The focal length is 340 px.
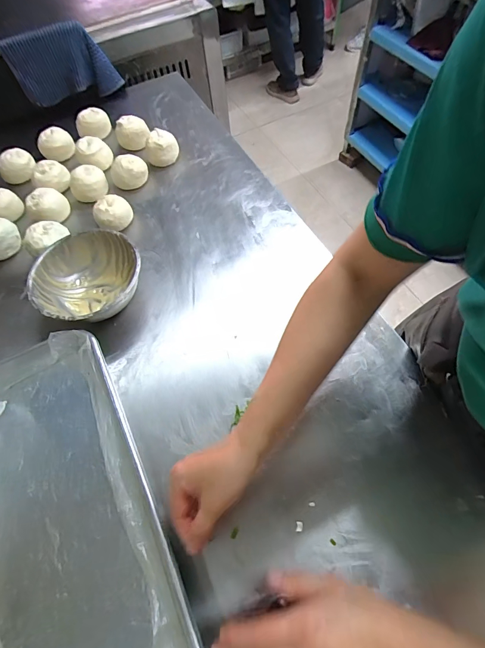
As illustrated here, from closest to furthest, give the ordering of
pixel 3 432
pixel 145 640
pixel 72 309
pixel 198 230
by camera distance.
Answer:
pixel 145 640 → pixel 3 432 → pixel 72 309 → pixel 198 230

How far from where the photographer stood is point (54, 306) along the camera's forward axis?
525 mm

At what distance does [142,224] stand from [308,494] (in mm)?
542

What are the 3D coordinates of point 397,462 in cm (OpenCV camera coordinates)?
(19.3, 17.3, 42.2)

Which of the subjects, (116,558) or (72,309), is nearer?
(116,558)

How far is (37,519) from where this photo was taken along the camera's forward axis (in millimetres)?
415

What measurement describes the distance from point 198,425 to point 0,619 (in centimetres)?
28.8

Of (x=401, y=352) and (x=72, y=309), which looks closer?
(x=401, y=352)

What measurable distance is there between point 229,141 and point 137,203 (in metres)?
0.255

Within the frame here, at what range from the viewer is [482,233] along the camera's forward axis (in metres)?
0.228

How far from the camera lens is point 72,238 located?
55.5 centimetres

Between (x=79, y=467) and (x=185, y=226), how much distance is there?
0.439m

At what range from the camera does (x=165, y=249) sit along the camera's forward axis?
0.615m

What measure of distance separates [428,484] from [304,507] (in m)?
0.154

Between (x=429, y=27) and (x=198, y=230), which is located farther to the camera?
(x=429, y=27)

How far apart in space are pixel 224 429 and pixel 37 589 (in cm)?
27.0

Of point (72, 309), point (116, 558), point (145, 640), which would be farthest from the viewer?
point (72, 309)

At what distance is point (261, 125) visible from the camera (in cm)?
222.2

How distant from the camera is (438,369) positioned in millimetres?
384

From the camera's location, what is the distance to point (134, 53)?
1020 millimetres

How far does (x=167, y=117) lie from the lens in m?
0.825

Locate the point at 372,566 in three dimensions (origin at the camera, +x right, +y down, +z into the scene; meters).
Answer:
(0.143, 0.266, 0.370)

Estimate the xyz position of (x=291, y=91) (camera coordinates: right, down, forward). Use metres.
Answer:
(0.339, -1.622, 2.357)
